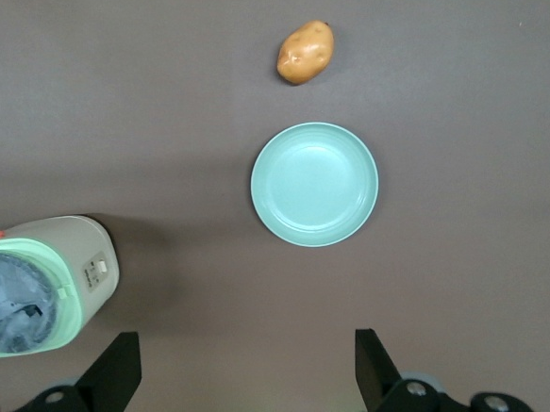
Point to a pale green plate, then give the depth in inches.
(x=316, y=185), 23.1 in
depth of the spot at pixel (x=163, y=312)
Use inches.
25.7
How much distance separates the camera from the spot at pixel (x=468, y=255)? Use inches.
24.3
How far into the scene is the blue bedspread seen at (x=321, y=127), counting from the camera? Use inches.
not found
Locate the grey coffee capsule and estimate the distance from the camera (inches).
no grey coffee capsule visible
